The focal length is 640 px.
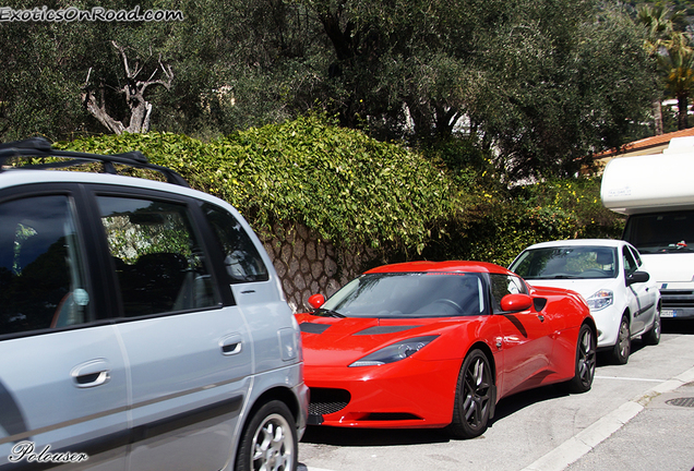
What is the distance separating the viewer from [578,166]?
66.4 feet

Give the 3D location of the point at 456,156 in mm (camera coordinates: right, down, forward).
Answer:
(2423, -1748, 14125)

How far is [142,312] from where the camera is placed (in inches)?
113

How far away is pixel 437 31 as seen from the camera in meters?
13.2

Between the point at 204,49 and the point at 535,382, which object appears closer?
the point at 535,382

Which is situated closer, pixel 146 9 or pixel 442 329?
pixel 442 329

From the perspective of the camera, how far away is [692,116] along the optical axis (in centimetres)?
6969

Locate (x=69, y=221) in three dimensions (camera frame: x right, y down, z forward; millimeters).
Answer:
(-1182, -58, 2723)

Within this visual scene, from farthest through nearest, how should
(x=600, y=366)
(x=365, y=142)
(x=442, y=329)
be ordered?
(x=365, y=142) > (x=600, y=366) > (x=442, y=329)

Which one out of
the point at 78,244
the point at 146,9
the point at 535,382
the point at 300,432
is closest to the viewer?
the point at 78,244

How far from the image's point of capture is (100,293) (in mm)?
2699

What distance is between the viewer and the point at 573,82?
17.6m

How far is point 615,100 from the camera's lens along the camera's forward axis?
18.1 meters

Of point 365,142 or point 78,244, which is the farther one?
point 365,142

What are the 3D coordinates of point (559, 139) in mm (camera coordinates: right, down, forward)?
(6073, -2763, 18297)

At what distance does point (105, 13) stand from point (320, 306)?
16.4m

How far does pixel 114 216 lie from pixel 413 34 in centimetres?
1108

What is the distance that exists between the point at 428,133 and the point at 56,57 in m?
9.61

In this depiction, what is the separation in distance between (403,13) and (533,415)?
8.63m

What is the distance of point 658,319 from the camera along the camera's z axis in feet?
35.3

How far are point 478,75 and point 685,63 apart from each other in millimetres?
33775

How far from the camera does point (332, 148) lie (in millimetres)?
10172

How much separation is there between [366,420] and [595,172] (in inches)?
766
